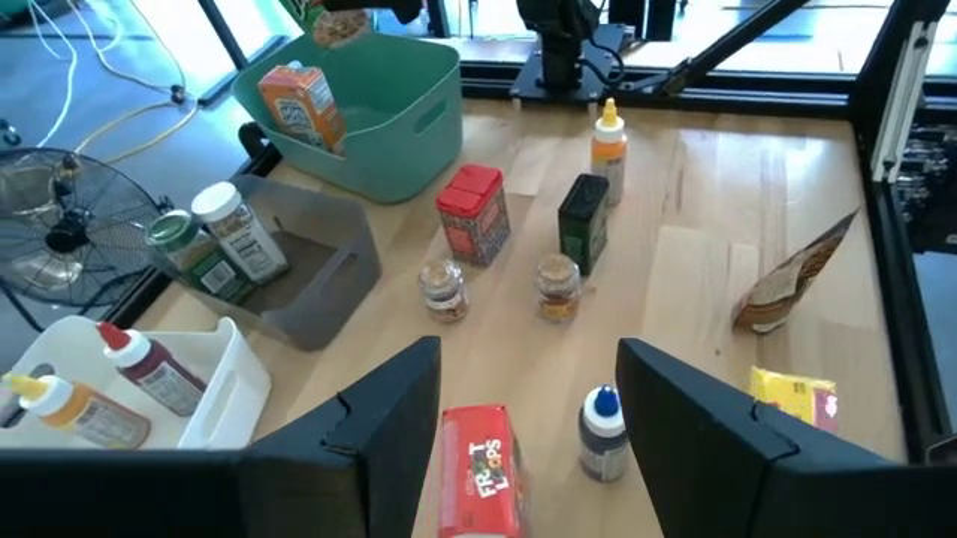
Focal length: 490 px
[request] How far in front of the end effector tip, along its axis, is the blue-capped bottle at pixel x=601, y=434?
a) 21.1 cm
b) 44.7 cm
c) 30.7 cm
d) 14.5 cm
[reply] d)
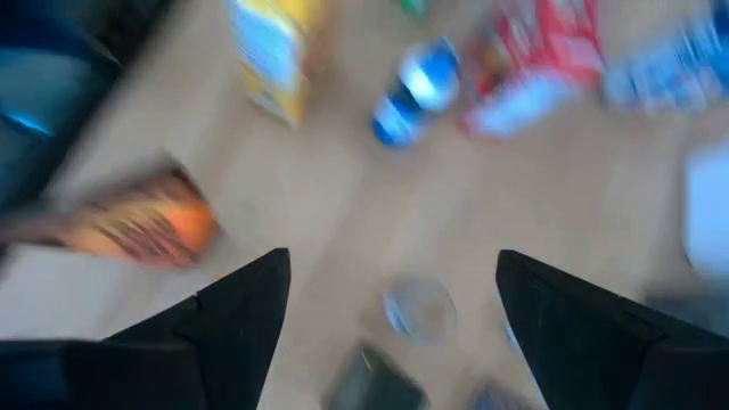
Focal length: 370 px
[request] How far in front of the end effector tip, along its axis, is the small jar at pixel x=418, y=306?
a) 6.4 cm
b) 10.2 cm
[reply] b)
